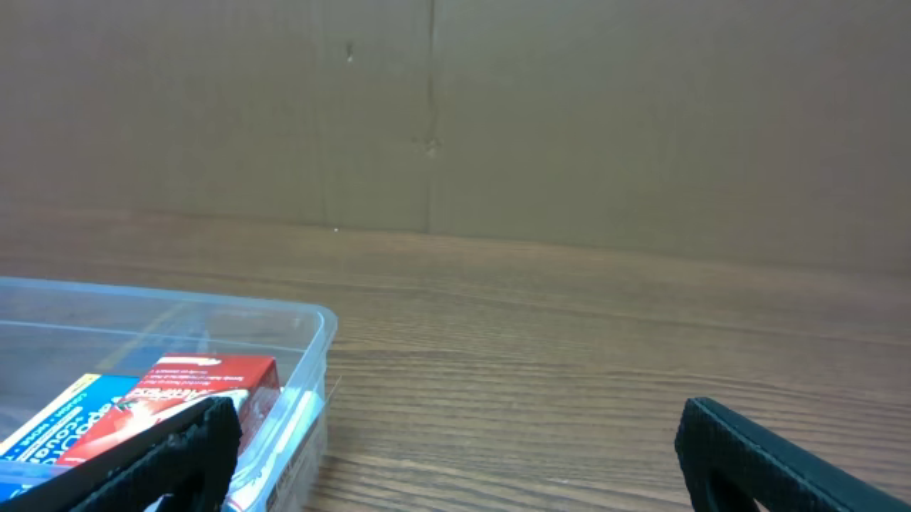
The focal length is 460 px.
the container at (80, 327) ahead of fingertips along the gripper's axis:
18.6 cm.
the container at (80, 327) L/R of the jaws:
Left.
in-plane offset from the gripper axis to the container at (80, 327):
Left by 25.2 cm, down by 10.2 cm.
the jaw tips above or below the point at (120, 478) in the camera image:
Above.
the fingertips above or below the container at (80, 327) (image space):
Below.
